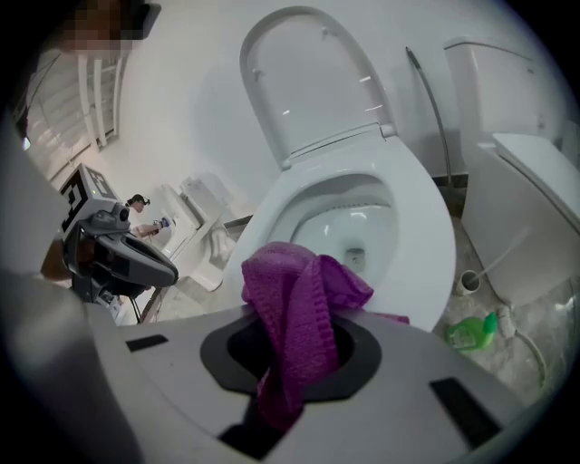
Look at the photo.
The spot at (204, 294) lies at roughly 1.103 metres from the camera.
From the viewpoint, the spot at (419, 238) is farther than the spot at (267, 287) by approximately 0.033 metres.
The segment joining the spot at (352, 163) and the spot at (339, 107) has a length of 0.212 metres.
